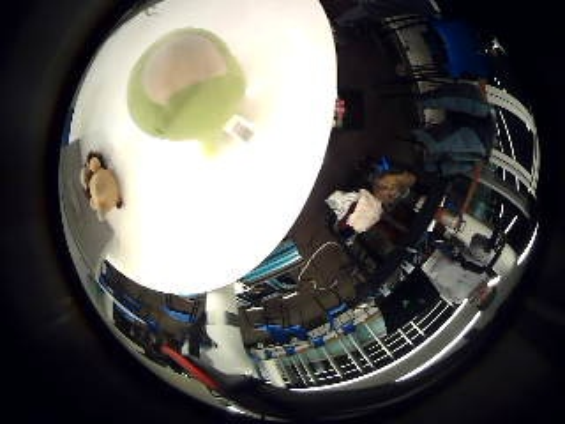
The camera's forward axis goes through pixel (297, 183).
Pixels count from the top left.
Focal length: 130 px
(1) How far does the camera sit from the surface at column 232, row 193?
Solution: ~201 millimeters
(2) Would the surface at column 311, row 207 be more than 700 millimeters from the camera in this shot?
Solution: yep
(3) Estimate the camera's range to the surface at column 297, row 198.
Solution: ~248 millimeters
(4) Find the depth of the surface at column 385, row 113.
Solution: ~1150 millimeters
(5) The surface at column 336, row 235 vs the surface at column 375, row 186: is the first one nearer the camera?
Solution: nope
